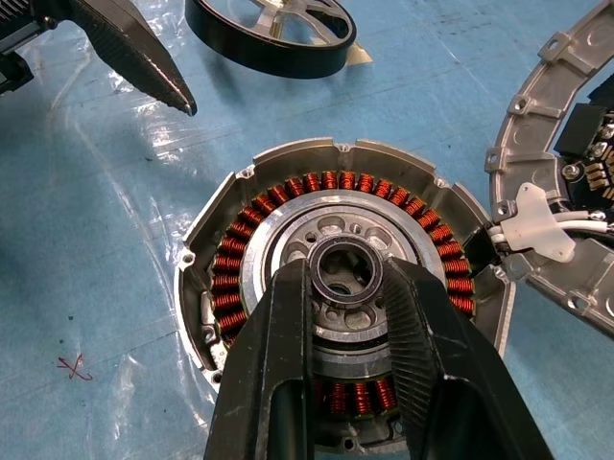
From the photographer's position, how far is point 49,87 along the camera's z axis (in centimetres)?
19.9

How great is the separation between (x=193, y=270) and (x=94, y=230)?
0.231 feet

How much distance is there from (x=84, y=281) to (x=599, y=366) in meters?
0.20

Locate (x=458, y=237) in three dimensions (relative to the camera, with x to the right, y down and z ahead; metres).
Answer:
(0.050, 0.001, 0.122)

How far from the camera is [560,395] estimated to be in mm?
131

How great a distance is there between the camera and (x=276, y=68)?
0.563 feet

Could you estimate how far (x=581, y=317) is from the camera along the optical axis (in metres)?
0.09

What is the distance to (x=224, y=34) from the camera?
16.6 centimetres

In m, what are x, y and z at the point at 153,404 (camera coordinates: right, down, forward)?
(-0.050, 0.057, 0.125)

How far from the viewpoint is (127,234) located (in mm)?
155

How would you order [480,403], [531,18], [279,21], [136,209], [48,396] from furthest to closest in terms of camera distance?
[531,18] > [279,21] > [136,209] > [48,396] > [480,403]

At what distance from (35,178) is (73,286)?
6.1cm

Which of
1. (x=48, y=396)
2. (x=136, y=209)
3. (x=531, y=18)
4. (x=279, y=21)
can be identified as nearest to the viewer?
(x=48, y=396)

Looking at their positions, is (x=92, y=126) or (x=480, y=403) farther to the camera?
(x=92, y=126)

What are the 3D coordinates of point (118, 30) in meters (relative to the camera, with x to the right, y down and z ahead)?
(-0.059, -0.065, 0.118)

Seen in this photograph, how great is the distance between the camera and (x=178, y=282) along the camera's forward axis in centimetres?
10.6

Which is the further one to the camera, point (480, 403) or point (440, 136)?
point (440, 136)

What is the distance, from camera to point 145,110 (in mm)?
189

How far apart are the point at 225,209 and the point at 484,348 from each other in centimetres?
8.7

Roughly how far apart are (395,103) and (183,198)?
121 mm

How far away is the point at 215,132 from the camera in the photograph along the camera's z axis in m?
0.18

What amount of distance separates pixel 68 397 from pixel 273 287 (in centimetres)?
9.7

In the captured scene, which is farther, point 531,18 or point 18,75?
point 531,18
